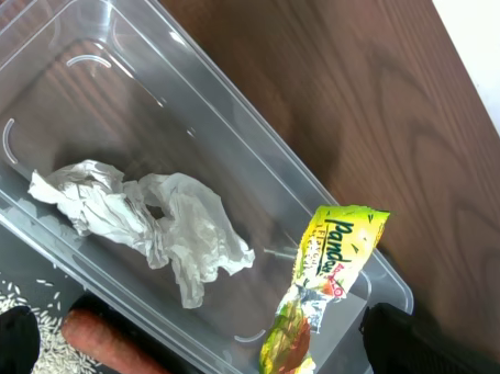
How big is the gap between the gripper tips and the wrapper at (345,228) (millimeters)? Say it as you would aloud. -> one hundred sixty-five millimetres
